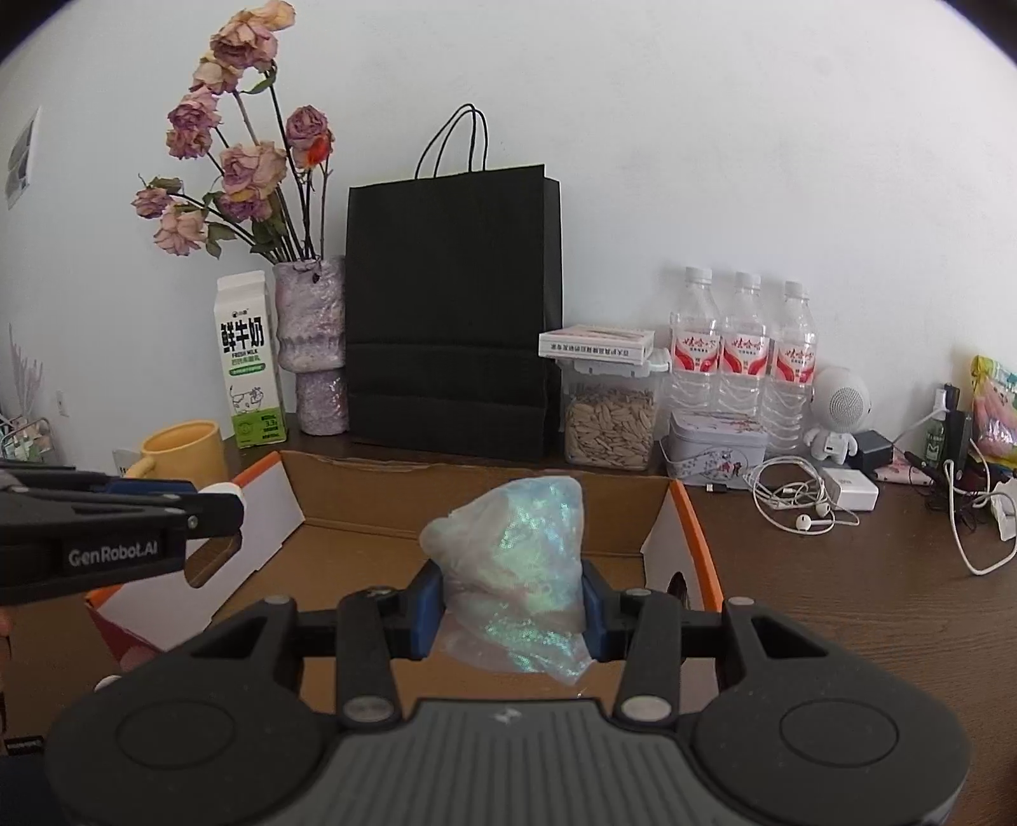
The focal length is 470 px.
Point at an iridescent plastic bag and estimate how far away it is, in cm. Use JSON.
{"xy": [506, 551], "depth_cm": 11.8}
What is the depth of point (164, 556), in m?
0.110
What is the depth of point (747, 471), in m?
0.456
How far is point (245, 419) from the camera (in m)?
0.558
